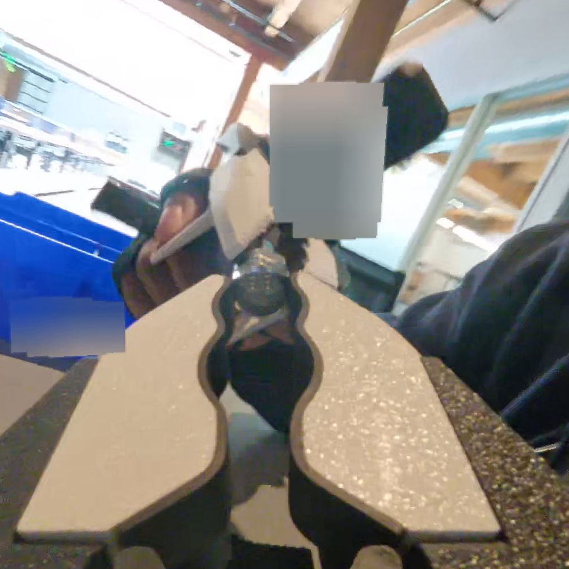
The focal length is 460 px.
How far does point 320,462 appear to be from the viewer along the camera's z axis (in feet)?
0.23

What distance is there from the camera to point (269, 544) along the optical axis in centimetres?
28.4

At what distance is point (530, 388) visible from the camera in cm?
34.0

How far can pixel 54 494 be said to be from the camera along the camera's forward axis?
6.3cm

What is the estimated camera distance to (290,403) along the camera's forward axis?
418 mm

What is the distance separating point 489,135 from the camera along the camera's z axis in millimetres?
3699

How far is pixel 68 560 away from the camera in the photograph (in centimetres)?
5.5
